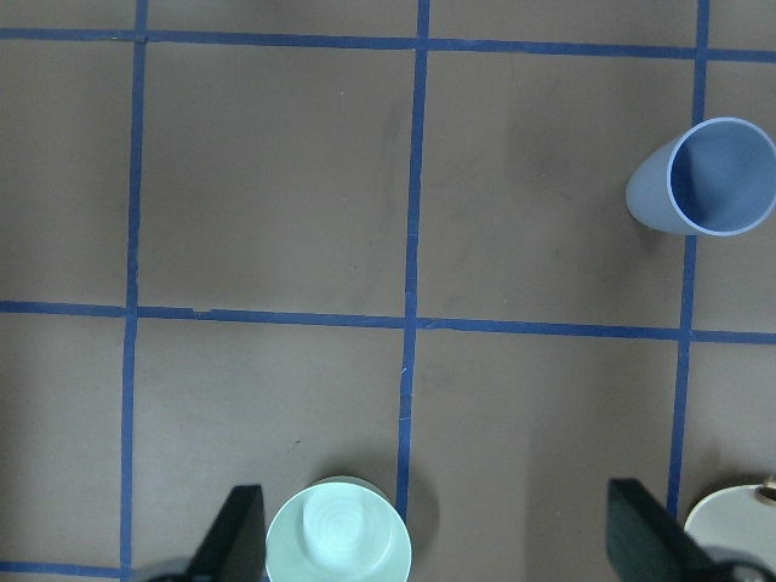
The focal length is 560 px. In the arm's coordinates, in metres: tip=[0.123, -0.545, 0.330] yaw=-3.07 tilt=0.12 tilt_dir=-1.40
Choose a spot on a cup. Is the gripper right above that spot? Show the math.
Cup: pixel (707, 184)
Where the gripper would land: (413, 365)
Error right in the image ≈ 0.241 m
Error up in the image ≈ 0.143 m
Image right, in the arm's axes = (cos(yaw), sin(yaw)) = (cos(-3.07), sin(-3.07)) = (-0.997, -0.072)
Image up, in the arm's axes = (-sin(yaw), cos(yaw)) = (0.072, -0.997)
Move = error right * image right + error up * image up = 0.241 * (-0.997, -0.072) + 0.143 * (0.072, -0.997) = (-0.230, -0.160) m
Target = tip + move = (0.123, -0.545) + (-0.230, -0.160) = (-0.107, -0.705) m
Length of the move = sqrt((-0.230)^2 + (-0.160)^2) = 0.280 m
Lined up (within 0.02 m)? 0.280 >= 0.02, so no
